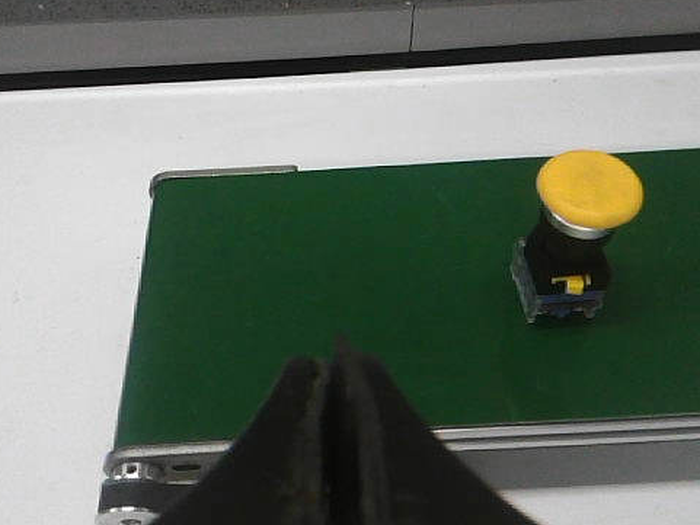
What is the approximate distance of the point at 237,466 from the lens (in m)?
0.078

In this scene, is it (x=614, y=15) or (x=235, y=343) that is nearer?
(x=235, y=343)

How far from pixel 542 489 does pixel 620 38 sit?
13.89 inches

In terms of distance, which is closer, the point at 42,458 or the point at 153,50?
the point at 42,458

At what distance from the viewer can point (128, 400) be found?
30.1cm

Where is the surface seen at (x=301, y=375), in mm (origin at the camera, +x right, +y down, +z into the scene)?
(-7, 16, 103)

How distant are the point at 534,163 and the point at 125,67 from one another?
0.319m

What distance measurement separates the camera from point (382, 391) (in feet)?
0.319

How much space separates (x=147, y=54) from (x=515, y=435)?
38.2cm

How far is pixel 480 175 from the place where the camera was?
37.6 cm

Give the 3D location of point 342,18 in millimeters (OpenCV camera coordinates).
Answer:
(-5, -172, 502)

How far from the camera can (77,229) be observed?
0.443 meters

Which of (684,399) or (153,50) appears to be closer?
(684,399)

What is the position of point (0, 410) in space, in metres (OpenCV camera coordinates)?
(-0.180, 0.076, 0.369)

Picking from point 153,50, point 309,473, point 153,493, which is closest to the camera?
point 309,473

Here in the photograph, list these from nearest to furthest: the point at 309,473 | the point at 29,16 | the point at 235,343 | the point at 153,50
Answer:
the point at 309,473, the point at 235,343, the point at 29,16, the point at 153,50

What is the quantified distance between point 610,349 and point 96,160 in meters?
0.345

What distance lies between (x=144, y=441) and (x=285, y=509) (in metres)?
0.240

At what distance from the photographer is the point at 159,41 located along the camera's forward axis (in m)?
0.508

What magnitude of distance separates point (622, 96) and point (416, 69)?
0.146 meters

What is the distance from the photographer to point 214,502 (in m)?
0.070

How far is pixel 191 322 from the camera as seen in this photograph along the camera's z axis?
1.061ft

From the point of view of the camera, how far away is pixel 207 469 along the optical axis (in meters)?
0.292
